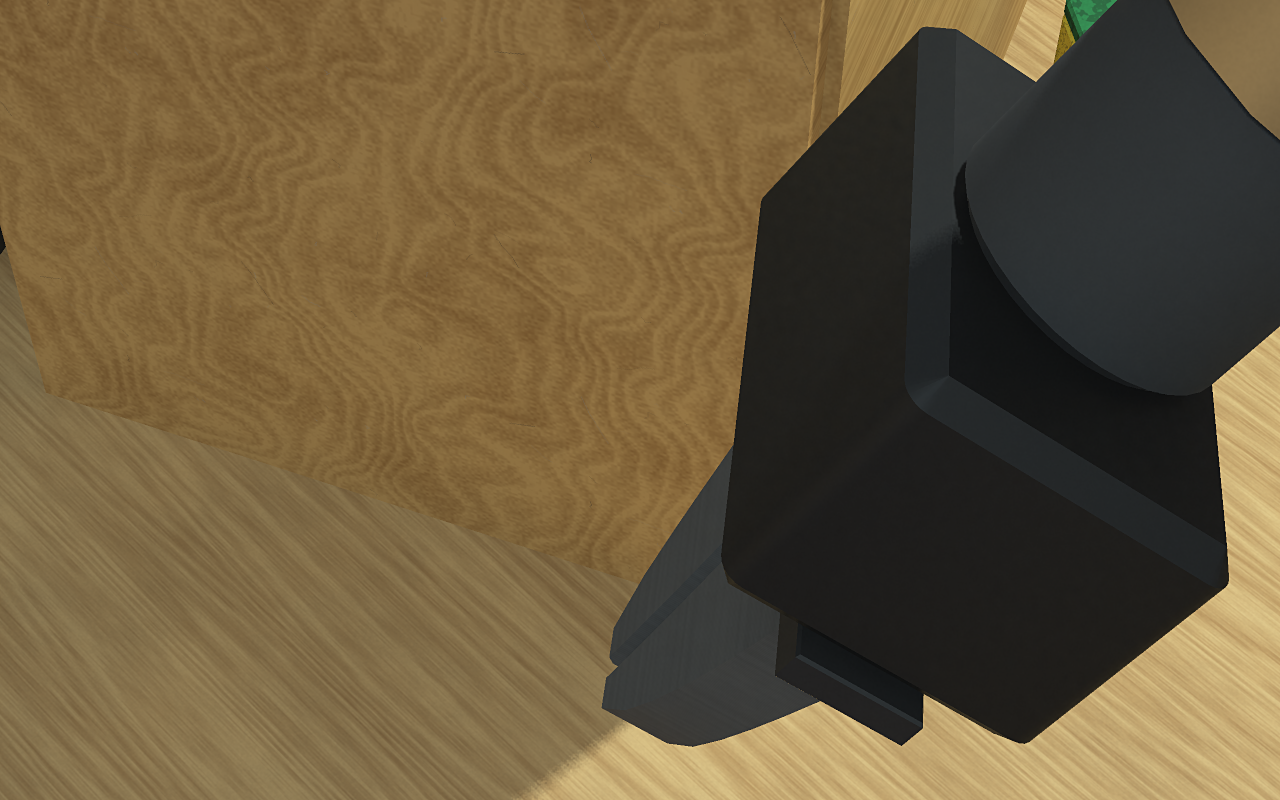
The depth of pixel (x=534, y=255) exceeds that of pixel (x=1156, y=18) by 9.6in.
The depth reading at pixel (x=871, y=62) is 22.1in.
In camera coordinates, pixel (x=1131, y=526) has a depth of 14.2in.
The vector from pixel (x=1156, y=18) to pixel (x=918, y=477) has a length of 2.7in.
